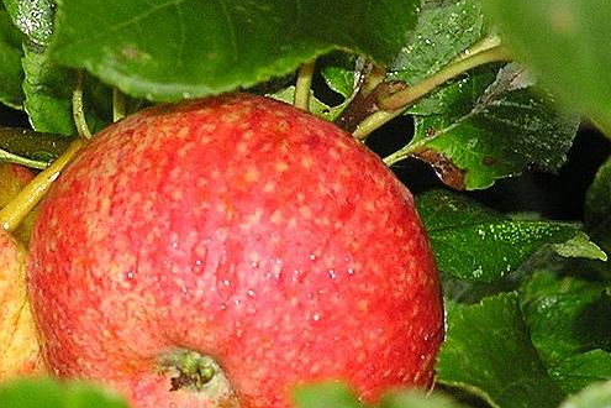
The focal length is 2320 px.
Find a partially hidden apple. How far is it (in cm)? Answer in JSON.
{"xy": [232, 272], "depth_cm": 38.0}
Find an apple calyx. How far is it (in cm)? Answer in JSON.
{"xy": [196, 374], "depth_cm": 39.5}
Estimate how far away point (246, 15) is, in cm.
38.4
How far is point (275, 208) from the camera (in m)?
0.382
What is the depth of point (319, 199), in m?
0.385
